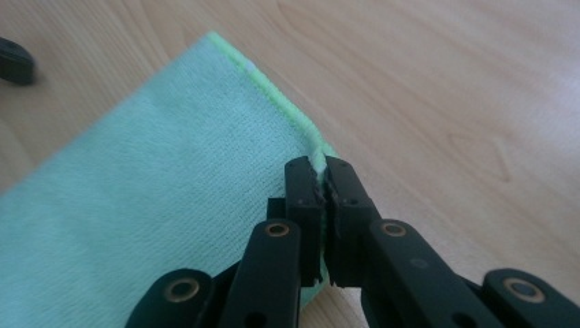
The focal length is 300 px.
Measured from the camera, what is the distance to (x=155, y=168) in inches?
4.83

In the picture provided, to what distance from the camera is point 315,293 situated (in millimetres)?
112

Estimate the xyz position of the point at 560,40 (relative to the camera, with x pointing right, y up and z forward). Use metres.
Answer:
(0.144, 0.066, 0.158)

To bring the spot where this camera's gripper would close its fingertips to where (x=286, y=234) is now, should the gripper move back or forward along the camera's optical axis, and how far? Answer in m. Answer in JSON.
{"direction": "back", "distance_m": 0.043}

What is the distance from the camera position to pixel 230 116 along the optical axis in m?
0.135

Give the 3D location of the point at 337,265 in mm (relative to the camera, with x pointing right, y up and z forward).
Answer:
(12, -26, 76)

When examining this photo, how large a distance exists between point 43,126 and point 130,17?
8.3 cm

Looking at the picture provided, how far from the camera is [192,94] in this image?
0.146 metres

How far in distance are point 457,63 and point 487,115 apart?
33mm

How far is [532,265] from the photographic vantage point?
0.115 m

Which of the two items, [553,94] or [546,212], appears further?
[553,94]

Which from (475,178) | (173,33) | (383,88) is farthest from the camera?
(173,33)

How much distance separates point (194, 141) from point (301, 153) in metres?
0.047

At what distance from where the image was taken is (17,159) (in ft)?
0.481

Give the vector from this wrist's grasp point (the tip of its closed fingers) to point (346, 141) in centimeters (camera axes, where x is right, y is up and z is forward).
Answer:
(1.8, 1.7, 2.8)

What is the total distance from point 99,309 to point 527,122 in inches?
7.50

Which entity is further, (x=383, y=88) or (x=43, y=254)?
(x=383, y=88)

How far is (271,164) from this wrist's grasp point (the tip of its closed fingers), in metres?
0.019

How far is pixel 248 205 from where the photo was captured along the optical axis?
110mm

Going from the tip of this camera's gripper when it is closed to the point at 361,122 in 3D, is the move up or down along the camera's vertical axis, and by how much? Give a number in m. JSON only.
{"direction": "up", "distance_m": 0.027}

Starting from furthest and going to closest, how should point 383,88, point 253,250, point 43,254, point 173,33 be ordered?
point 173,33 → point 383,88 → point 43,254 → point 253,250

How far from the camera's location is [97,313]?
0.303ft

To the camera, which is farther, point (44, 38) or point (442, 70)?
point (44, 38)

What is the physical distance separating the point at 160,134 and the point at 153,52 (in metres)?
0.066

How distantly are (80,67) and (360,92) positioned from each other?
0.158 meters

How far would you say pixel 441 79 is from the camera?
0.497 feet

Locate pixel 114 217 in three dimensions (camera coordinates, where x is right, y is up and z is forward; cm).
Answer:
(-6.5, -2.0, 11.0)
